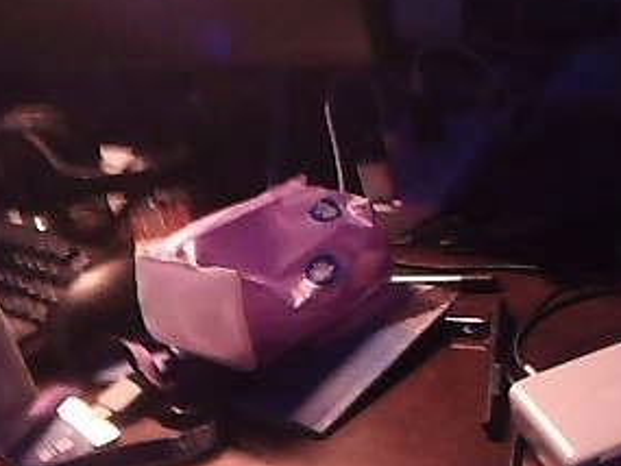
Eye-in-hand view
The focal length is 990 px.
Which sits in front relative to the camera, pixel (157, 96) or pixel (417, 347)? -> Pixel (417, 347)
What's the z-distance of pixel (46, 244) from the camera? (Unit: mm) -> 867 millimeters
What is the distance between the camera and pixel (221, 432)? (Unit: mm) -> 570 millimeters
